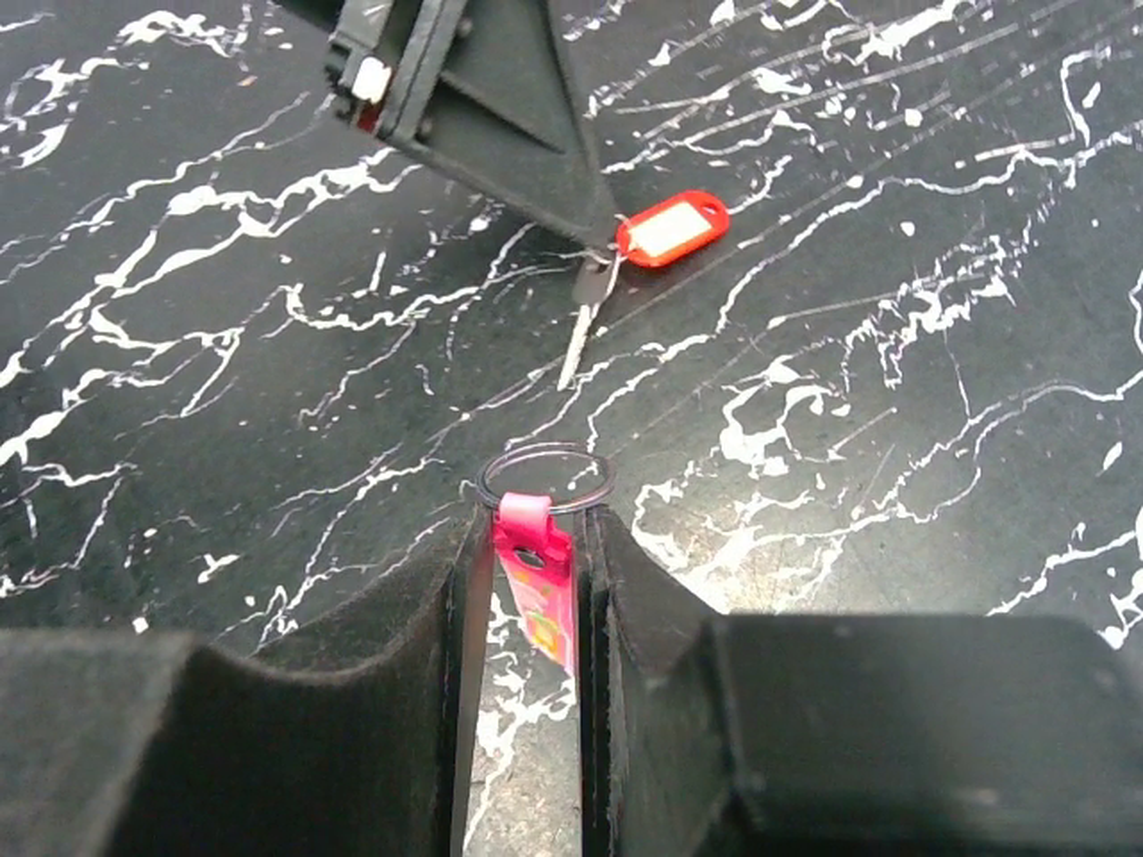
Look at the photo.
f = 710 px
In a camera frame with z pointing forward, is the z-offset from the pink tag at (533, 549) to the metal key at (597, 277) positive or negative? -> Positive.
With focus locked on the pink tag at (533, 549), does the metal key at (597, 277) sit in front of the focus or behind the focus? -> Behind the focus.
